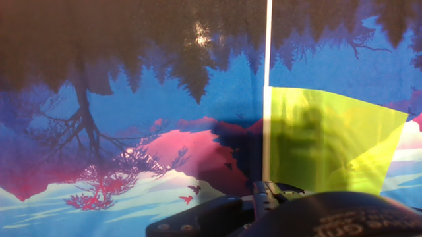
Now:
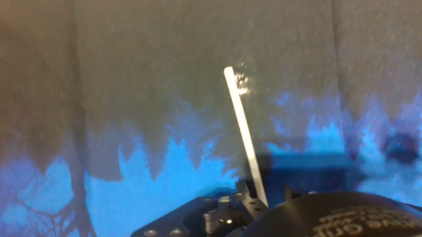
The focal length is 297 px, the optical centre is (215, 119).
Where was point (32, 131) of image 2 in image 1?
[45, 64]
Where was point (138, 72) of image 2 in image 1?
[117, 21]
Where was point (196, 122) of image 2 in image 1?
[159, 54]
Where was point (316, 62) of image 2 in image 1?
[233, 13]
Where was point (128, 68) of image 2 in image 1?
[110, 17]
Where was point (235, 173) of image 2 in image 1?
[187, 86]
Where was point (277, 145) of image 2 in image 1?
[212, 67]
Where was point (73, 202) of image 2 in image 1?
[80, 110]
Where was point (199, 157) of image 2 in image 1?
[163, 76]
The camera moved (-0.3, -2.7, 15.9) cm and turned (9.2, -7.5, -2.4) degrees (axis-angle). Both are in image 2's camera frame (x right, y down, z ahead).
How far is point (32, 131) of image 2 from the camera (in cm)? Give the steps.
In image 1: (45, 64)
Lens distortion: small
Without the rotation = (45, 64) rotated by (-9.2, 7.5, 2.4) degrees = (97, 108)
Disparity in x = 97 − 32 = 65 px
Pixels from centre = 97 − 215 = -118 px
Depth = (focal length × move right − pixels from centre × move ahead) / disparity = (297 × (-0.3) − (-118) × 15.9) / 65 = (-89.1 − (-1876.2)) / 65 = 1787.1 / 65 = 27.5 cm
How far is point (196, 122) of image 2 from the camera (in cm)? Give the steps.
In image 1: (159, 54)
Lens distortion: small
Without the rotation = (159, 54) rotated by (-9.2, 7.5, 2.4) degrees = (201, 102)
Disparity in y = 102 − 122 = -20 px
Pixels from centre = 102 − 119 = -17 px
Depth = (focal length × move down − pixels from centre × move ahead) / disparity = (297 × (-2.7) − (-17) × 15.9) / (-20) = (-801.9 − (-270.3)) / (-20) = -531.6 / (-20) = 26.6 cm
